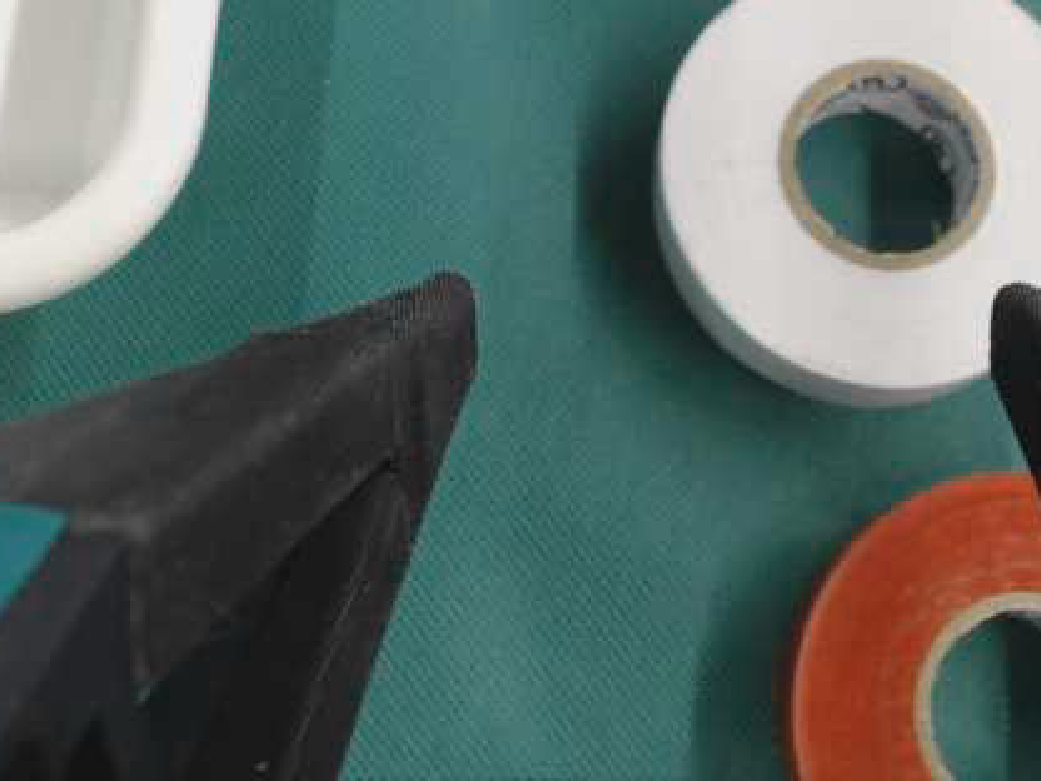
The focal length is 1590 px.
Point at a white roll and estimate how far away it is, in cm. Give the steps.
Position in the image: (899, 36)
Edges: (704, 326), (1040, 26)
Size in the image = sqrt((1040 - 704)**2 + (326 - 26)**2) = 450 px
Physical size ~ 7.8 cm
Distance = focal length * physical size / size in the image = 1590 * 7.8 / 450 = 27.6 cm
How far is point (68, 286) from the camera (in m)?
0.218
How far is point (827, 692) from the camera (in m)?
0.241
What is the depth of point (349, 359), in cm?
13.1
